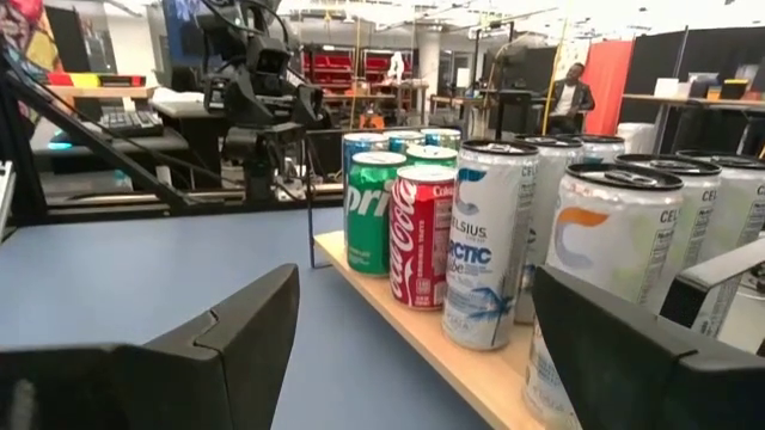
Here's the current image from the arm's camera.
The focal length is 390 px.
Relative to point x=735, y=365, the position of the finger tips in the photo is higher.
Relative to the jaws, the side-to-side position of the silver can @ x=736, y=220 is 215 mm to the right.
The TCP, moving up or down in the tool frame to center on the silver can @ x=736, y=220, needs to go 33 mm down.
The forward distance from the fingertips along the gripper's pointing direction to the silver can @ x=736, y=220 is 135 mm.
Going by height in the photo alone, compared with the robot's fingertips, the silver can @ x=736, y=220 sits higher.
